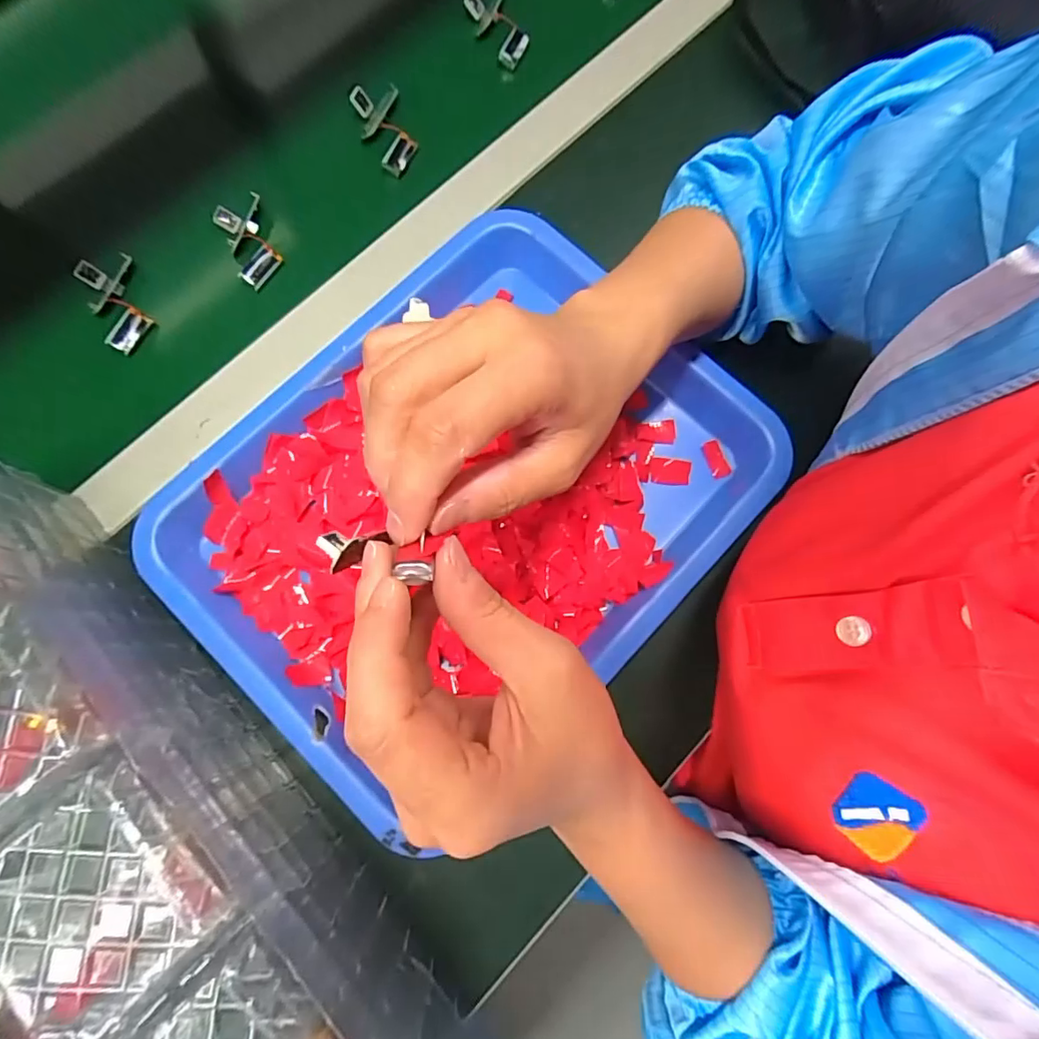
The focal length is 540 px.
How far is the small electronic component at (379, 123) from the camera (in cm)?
40.8
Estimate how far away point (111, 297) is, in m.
0.371
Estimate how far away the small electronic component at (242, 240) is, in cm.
39.2
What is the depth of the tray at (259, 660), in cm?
33.4
